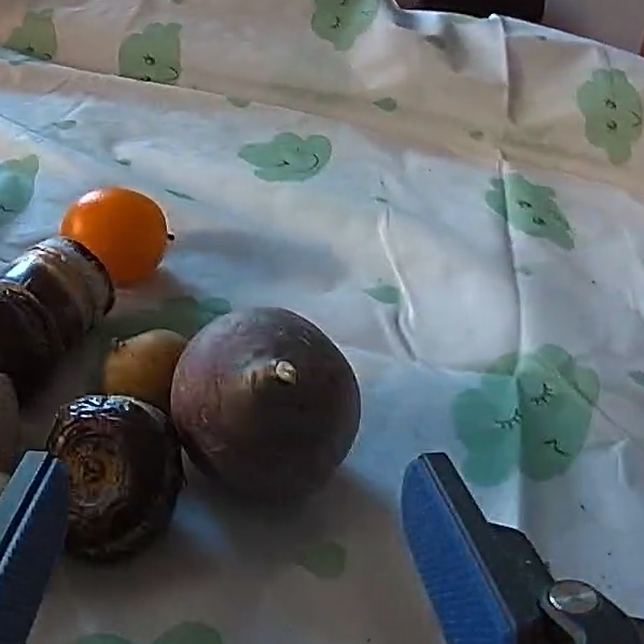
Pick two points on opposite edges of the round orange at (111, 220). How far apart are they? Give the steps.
Physical span ~ 3.7 cm
Edges: (83, 195), (159, 264)
Apparent span = sqrt((159 - 83)**2 + (264 - 195)**2) = 103 px
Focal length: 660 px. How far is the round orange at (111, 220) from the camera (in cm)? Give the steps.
Depth = focal length * physical span / apparent span = 660 * 3.7 / 103 = 23.7 cm
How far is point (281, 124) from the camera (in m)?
0.358
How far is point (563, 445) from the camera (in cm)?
18.5
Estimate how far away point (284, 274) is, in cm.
25.2
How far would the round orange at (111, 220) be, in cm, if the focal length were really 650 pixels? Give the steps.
Depth = focal length * physical span / apparent span = 650 * 3.7 / 103 = 23.3 cm
